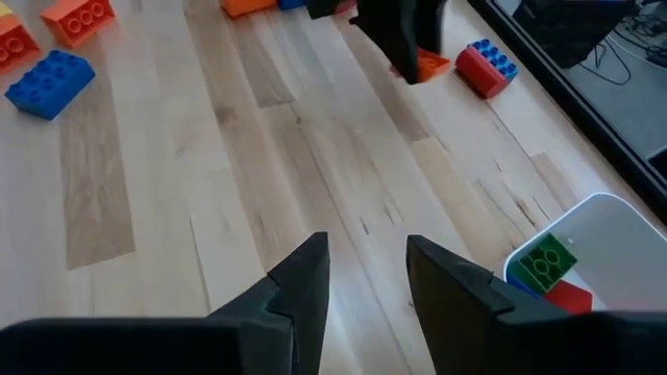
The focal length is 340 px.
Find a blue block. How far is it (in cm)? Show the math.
Pixel: (47, 88)
Edges: (23, 111), (76, 57)
Size in the image = sqrt((76 - 23)^2 + (111 - 57)^2) = 76 px
Real size ≈ 6.5 cm
Distance = focal length * real size / size in the image = 340 * 6.5 / 76 = 29.1 cm
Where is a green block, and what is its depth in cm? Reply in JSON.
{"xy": [543, 266], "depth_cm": 27.9}
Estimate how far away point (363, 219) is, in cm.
30.5
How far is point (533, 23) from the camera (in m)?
1.569
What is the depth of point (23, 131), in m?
0.296
